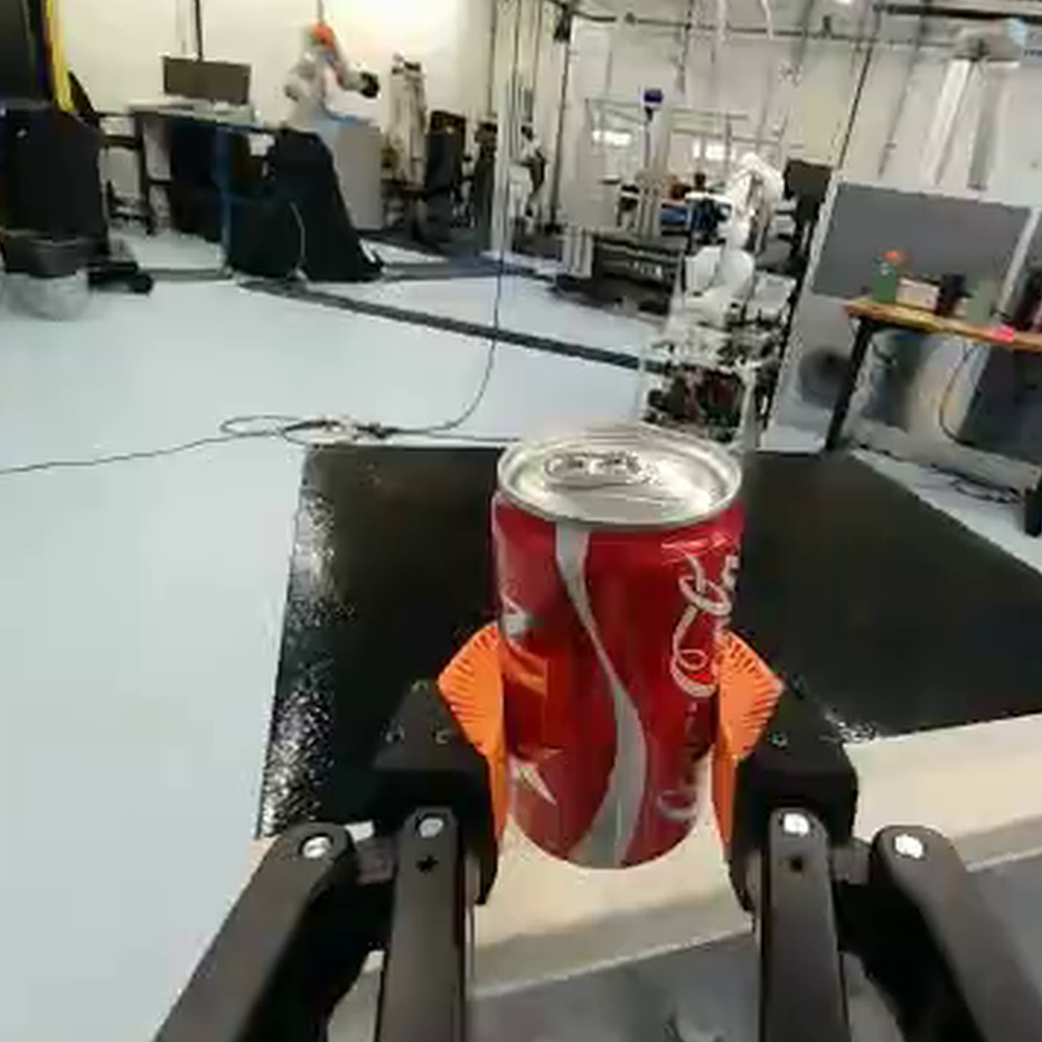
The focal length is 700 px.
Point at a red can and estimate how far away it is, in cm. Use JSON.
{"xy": [613, 516], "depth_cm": 14.4}
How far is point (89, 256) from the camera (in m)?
3.682
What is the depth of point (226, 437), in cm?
247.5
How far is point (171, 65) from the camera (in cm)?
572.4
